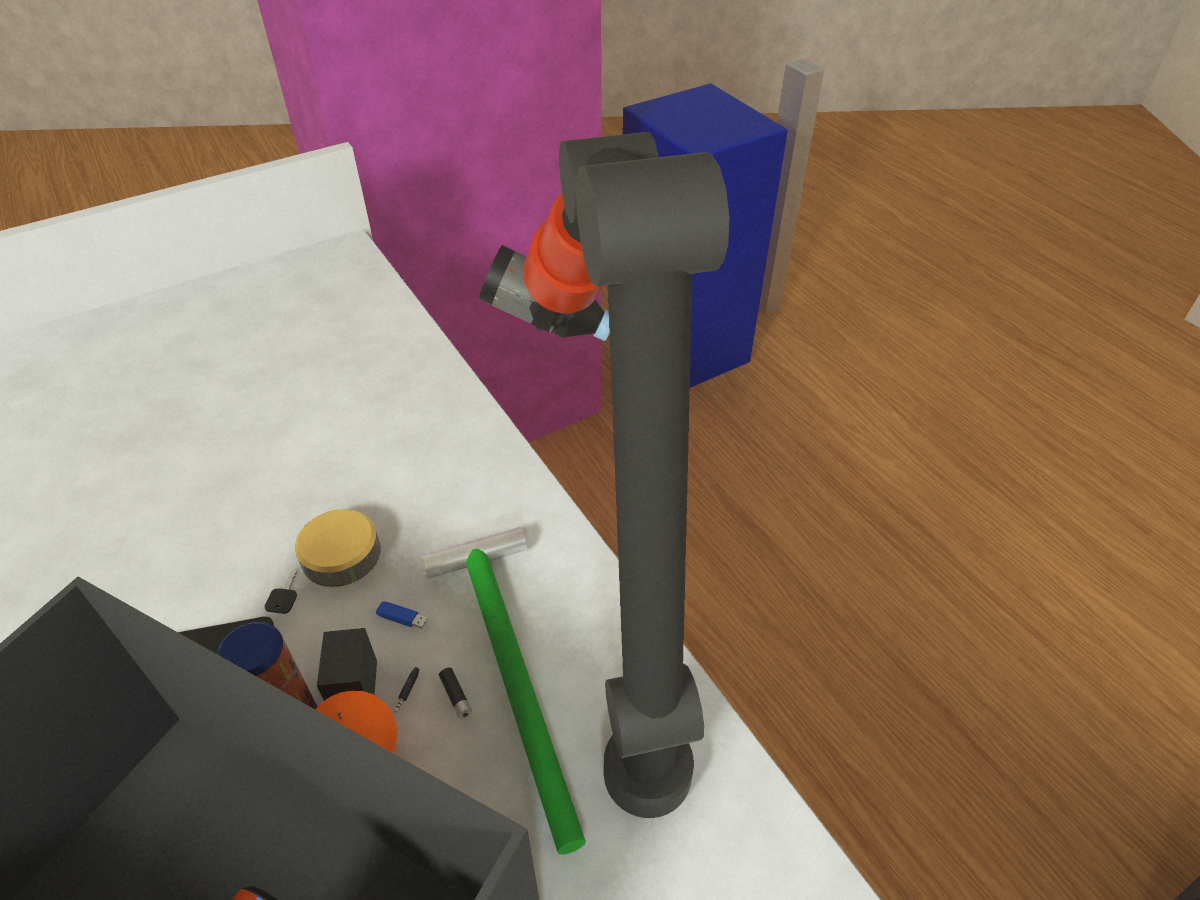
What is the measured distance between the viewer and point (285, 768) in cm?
71.4

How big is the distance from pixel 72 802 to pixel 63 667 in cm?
14.2

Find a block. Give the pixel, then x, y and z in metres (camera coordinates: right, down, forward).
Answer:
(346, 663), at (-0.231, 0.194, 0.775)

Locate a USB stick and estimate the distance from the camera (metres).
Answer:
(401, 615), 0.870 metres

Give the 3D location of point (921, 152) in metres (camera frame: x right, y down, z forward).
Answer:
(1.320, -1.221, 3.497)

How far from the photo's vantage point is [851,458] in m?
2.303

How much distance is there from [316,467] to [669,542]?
24.39 inches

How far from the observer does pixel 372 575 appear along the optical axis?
3.005 feet

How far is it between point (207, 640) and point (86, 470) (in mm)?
328

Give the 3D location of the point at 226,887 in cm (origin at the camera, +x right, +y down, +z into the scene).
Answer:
(-30.6, 35.8, 69.7)

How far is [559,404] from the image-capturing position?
2.311 meters

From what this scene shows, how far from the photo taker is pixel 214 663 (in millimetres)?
597

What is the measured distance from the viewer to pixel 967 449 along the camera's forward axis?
7.628ft

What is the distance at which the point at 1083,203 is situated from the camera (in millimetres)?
3216

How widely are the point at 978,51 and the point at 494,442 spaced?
11.493 feet

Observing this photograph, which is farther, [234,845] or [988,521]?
[988,521]

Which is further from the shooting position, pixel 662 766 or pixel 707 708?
pixel 707 708

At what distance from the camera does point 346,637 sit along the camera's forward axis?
79.3 cm
